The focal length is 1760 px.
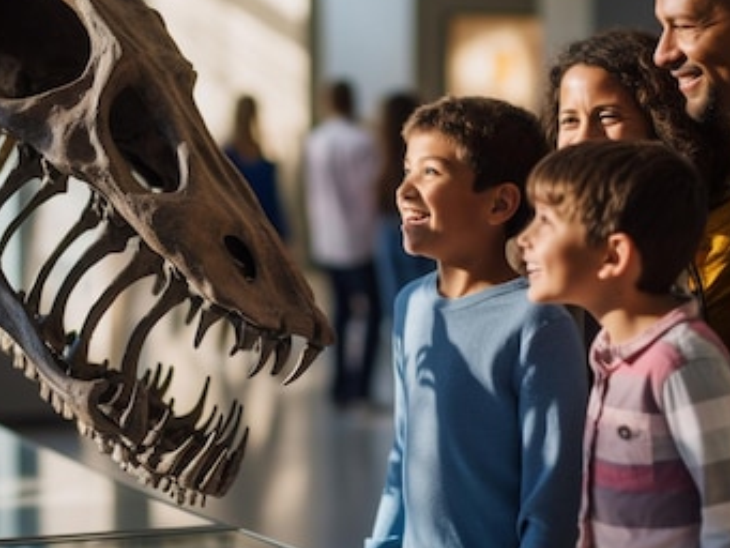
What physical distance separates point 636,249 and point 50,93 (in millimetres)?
1121

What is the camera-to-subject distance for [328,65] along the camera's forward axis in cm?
2125

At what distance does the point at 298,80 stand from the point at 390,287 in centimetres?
754

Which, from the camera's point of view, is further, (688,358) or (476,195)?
(476,195)

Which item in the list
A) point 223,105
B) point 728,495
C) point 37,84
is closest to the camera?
point 728,495

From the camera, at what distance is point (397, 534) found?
126 inches

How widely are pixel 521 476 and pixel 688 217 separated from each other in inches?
30.0

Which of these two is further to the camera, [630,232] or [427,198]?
[427,198]

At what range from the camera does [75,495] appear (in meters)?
4.14

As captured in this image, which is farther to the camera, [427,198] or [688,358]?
[427,198]

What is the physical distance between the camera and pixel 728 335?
9.55ft

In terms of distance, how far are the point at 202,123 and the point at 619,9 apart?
10.1 meters

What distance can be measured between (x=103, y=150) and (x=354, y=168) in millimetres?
8813

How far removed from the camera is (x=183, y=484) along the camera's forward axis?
259cm

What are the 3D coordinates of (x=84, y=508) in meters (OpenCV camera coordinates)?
(-0.63, 0.52, 3.94)

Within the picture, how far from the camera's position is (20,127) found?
291 cm

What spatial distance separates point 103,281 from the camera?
604 inches

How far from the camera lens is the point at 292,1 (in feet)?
57.0

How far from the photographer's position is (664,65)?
2643 millimetres

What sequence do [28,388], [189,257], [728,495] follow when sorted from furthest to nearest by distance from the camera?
[28,388]
[189,257]
[728,495]

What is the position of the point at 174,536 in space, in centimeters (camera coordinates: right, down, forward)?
(-35, 48, 326)

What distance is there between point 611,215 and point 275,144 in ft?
53.4

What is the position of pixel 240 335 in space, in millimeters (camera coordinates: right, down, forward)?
(-177, 87, 2514)
